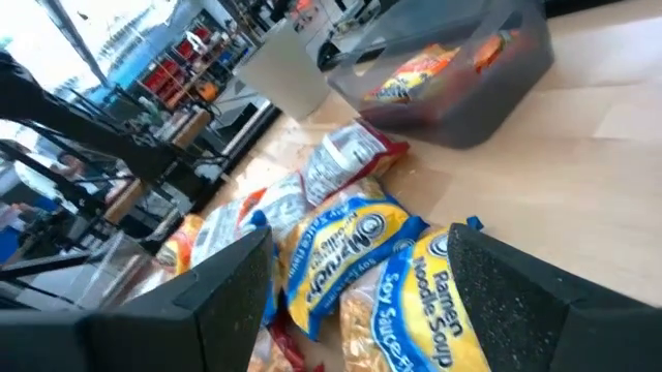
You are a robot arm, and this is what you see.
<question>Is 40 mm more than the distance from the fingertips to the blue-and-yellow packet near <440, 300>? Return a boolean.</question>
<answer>False</answer>
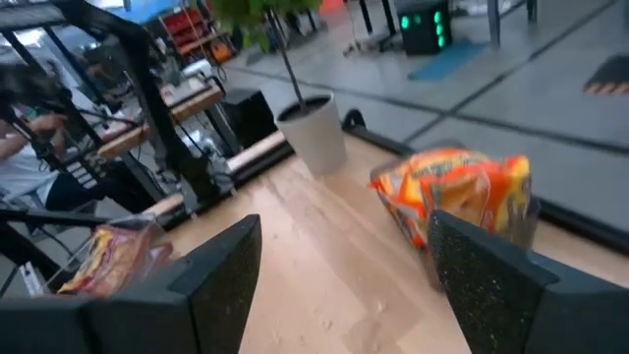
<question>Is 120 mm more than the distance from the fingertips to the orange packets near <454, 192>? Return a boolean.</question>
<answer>False</answer>
